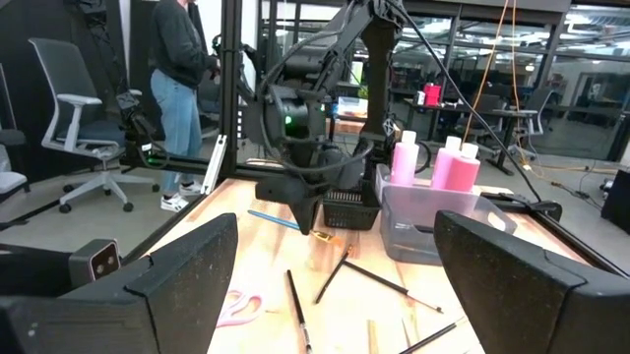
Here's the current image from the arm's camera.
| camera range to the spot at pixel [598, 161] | 4311 mm |
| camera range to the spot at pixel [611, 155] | 4330 mm |
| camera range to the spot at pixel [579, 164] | 4249 mm |
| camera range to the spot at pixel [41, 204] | 2356 mm |
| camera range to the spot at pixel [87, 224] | 2155 mm |
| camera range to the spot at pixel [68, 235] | 2009 mm |
